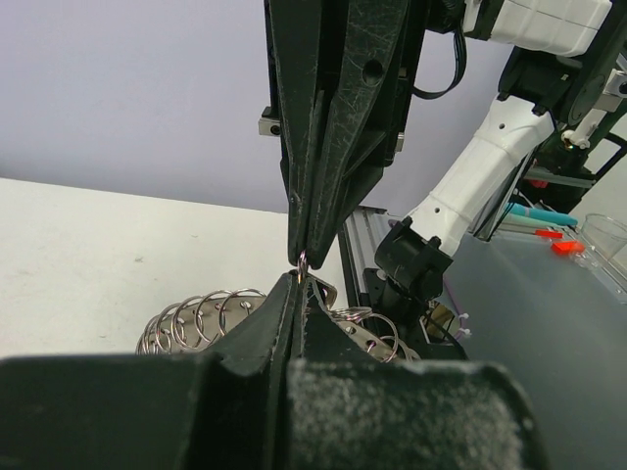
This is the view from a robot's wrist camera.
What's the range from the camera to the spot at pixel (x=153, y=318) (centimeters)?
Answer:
About 49.1 centimeters from the camera.
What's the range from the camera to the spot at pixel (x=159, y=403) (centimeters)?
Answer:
About 3.1 centimeters from the camera.
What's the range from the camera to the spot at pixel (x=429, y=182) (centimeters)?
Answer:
About 78.5 centimeters from the camera.
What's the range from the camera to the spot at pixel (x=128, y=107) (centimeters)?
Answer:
About 67.5 centimeters from the camera.
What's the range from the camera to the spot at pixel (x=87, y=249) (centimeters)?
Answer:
About 57.4 centimeters from the camera.
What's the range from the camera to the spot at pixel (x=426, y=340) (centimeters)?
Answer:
About 53.8 centimeters from the camera.
